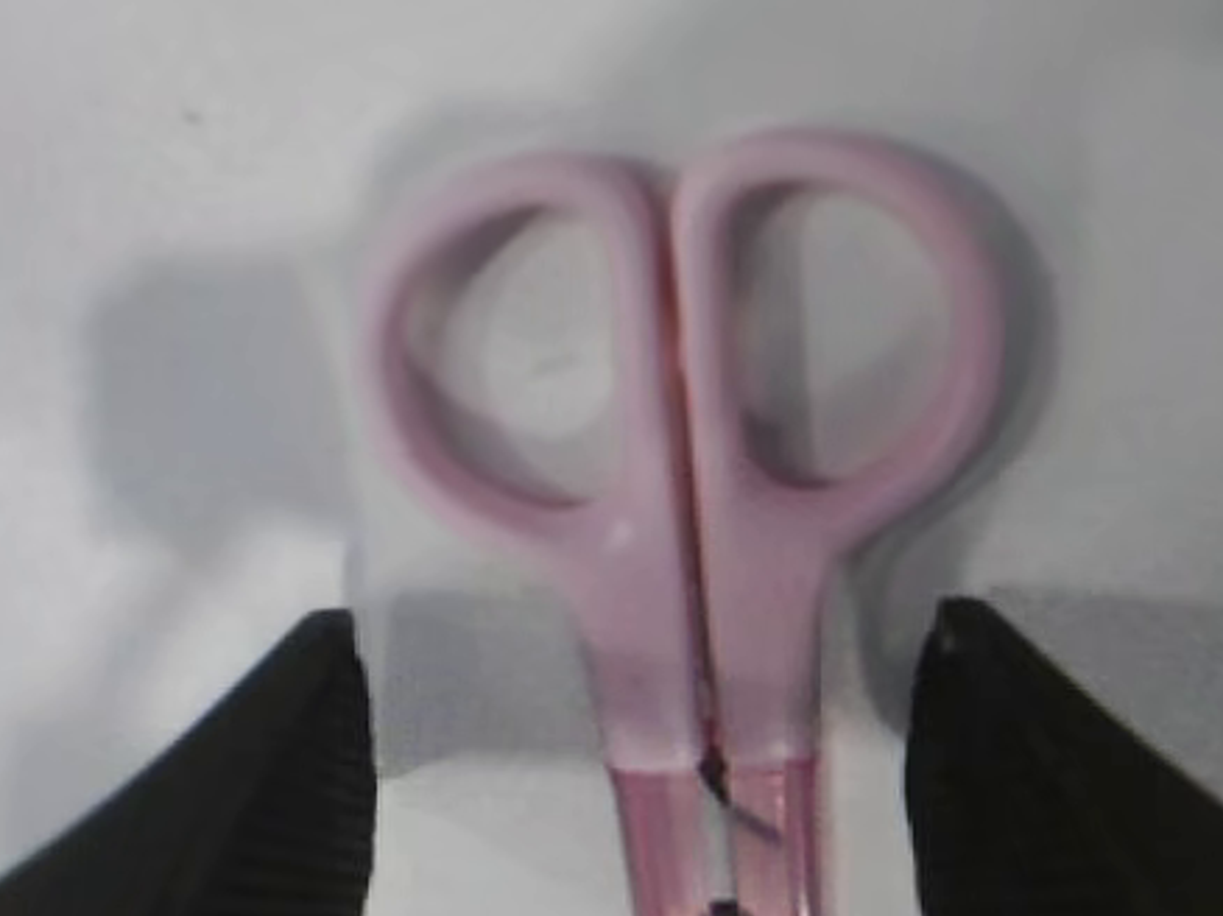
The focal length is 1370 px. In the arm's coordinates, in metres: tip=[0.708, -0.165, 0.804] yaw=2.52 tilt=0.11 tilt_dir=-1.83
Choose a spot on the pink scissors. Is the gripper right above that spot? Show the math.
Pink scissors: at (693, 562)
Going straight down, the gripper lands at: (635, 642)
Offset right in the picture ≈ 0.005 m
Offset up in the picture ≈ 0.008 m
Picture right, in the arm's axes = (cos(yaw), sin(yaw)) = (cos(2.52), sin(2.52)) = (-0.813, 0.582)
Picture up, in the arm's axes = (-sin(yaw), cos(yaw)) = (-0.582, -0.813)
Move = offset right * picture right + offset up * picture up = 0.005 * (-0.813, 0.582) + 0.008 * (-0.582, -0.813) = (-0.009, -0.004) m
Target = tip + move = (0.708, -0.165) + (-0.009, -0.004) = (0.699, -0.169) m
Length of the move = sqrt((-0.009)^2 + (-0.004)^2) = 0.010 m
Lined up (within 0.02 m)? 0.010 < 0.02, so yes
